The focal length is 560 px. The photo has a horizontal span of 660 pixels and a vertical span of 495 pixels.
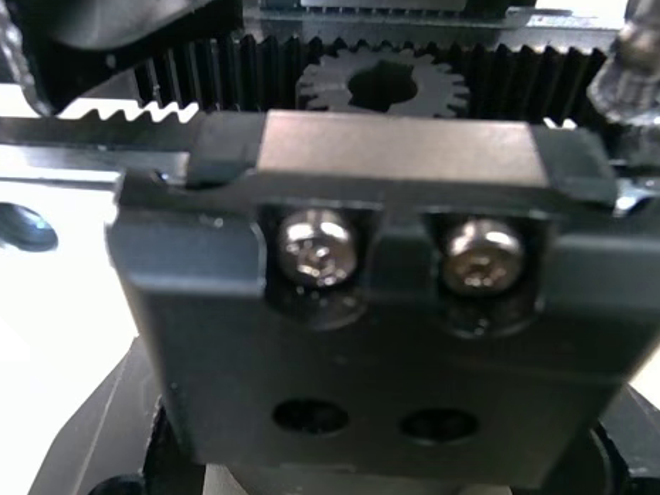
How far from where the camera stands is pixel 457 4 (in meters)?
0.064

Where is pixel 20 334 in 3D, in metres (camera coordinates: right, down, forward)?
(-0.059, 0.016, 0.102)

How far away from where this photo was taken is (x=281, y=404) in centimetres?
4.4

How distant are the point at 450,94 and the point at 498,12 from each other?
0.69 inches

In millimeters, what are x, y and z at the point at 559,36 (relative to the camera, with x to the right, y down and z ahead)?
(25, -23, 63)

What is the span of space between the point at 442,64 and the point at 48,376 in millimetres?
84

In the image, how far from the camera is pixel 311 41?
62 millimetres

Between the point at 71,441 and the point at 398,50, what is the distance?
55 millimetres

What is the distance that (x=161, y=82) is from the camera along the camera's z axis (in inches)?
2.44

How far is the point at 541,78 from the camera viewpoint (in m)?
0.063

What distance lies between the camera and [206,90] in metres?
0.063

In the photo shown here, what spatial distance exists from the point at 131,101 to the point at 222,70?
0.011 meters

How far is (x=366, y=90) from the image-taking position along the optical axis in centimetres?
5.8

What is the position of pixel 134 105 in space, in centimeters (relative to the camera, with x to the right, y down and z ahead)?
(-2.2, -1.6, 6.2)

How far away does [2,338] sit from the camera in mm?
101

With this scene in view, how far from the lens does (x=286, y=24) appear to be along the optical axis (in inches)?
2.47

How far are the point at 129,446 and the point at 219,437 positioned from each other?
1.7 cm
